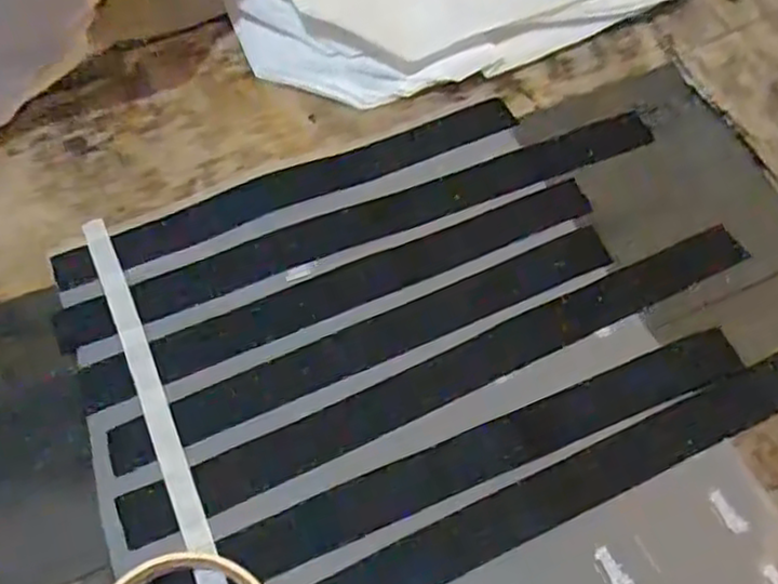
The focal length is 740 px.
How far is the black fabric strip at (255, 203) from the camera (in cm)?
43.4
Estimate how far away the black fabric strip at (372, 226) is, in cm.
42.1
